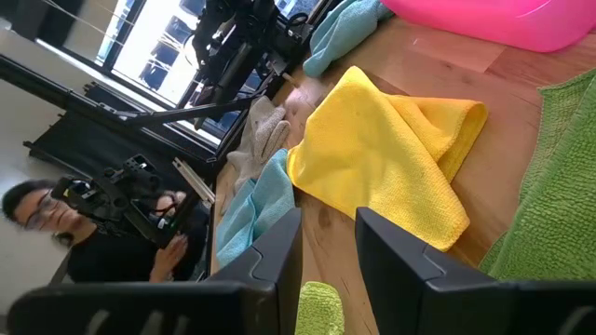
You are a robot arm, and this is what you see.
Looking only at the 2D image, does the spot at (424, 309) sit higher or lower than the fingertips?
lower
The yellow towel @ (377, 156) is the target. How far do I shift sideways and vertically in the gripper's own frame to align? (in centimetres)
right: 6.0 cm, down: 3.4 cm
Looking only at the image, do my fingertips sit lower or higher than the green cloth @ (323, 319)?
higher
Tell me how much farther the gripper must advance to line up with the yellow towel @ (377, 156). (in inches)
6.8 in
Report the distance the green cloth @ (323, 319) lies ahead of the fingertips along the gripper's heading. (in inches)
3.5 in
